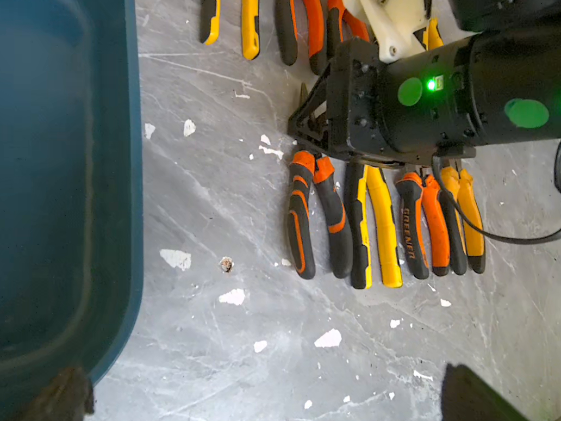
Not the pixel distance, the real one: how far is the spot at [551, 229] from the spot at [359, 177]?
38.8 cm

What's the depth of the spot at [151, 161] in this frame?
24.2 cm

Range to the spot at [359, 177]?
32.4 cm

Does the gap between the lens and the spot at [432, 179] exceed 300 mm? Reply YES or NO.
YES

